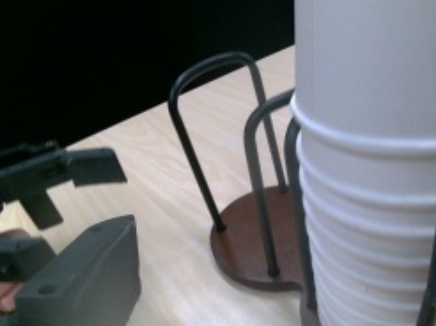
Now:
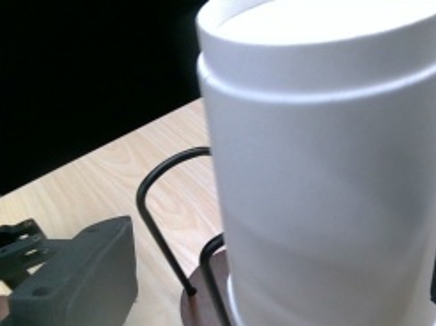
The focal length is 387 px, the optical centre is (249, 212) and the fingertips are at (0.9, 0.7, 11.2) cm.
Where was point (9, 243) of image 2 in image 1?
[30, 158]
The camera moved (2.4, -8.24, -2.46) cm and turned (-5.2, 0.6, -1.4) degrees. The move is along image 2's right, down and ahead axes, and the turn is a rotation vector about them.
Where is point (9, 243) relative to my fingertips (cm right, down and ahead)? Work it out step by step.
Match in image 1: (30, 158)
Lens distortion: small
With the camera's turn undone = (30, 158) rotated by (5.2, -0.6, 1.4) degrees = (23, 116)
Shift in y = 116 − 243 = -127 px
Pixels from centre = 116 − 212 = -96 px
Depth = (focal length × move down − pixels from centre × move ahead) / shift = (387 × (-8.24) − (-96) × (-2.46)) / (-127) = (-3188.88 − 236.16) / (-127) = -3425.04 / (-127) = 27.0 cm
Right of the camera ≈ -16.9 cm
Down from the camera ≈ 2.2 cm
From the fingertips = (right, down, depth) − fingertips = (-16.9, 2.2, 27.0) − (0.9, 0.7, 11.2) = (-17.8, 1.5, 15.8) cm
Would closing now pinch that exact spot? no
